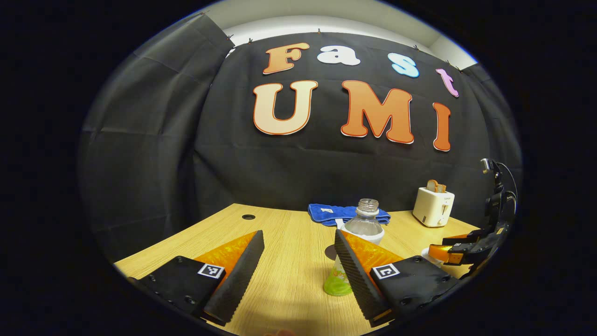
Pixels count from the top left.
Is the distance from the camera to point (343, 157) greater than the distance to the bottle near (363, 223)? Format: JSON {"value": true}
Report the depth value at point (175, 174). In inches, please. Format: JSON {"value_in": 21.3}
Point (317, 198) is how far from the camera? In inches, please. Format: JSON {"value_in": 26.2}
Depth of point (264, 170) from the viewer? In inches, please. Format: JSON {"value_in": 26.3}
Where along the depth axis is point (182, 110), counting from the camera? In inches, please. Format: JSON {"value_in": 20.6}
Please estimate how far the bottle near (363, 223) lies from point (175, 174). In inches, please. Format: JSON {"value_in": 30.4}
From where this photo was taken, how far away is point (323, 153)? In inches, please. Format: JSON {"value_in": 24.7}
